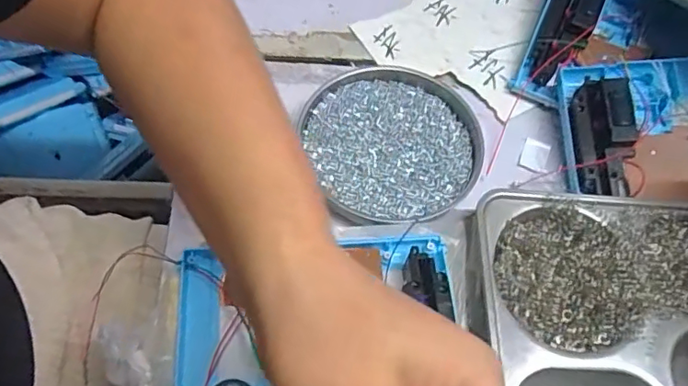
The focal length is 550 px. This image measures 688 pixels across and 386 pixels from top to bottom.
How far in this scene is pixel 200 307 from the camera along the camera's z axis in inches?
13.05

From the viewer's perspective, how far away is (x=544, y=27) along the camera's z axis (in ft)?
1.554

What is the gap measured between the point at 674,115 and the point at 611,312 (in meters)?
0.183

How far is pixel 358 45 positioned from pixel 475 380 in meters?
0.351

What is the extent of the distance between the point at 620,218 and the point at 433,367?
0.250 metres

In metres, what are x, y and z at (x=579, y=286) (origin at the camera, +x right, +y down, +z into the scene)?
(0.149, 0.059, 0.342)

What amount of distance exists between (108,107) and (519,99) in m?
0.597

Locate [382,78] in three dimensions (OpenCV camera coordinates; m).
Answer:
(0.031, -0.093, 0.447)

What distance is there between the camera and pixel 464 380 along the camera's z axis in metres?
0.177

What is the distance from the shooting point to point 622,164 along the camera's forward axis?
39.5 centimetres

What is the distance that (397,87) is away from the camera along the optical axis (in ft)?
1.460

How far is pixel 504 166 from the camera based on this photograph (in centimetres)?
43.1

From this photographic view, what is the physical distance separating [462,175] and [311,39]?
0.180 metres

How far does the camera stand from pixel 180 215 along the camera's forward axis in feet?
1.448

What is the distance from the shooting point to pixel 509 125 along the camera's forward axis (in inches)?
17.76

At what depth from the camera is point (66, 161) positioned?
0.766m

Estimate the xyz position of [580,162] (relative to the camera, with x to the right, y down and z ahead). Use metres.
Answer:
(0.174, -0.023, 0.398)

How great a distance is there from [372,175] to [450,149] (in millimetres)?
65

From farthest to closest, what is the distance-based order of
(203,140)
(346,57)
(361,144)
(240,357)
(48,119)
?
(48,119), (346,57), (361,144), (240,357), (203,140)

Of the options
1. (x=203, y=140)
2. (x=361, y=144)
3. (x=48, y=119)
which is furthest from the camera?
(x=48, y=119)

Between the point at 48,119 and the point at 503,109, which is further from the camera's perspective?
the point at 48,119

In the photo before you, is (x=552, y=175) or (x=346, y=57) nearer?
(x=552, y=175)

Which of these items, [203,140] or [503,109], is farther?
[503,109]
